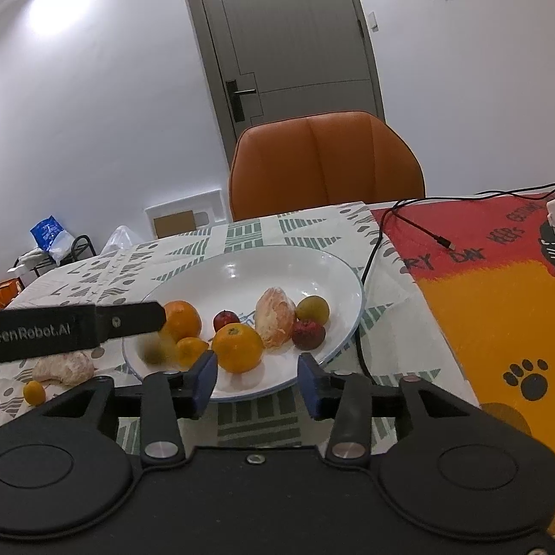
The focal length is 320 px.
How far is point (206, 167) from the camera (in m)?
1.647
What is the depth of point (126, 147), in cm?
158.5
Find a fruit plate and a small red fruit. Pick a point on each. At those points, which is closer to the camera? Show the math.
Fruit plate: pixel (231, 280), depth: about 33.7 cm
Small red fruit: pixel (307, 334), depth: about 23.6 cm
Comparison: 23.6 < 33.7
Answer: small red fruit
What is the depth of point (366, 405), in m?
0.074
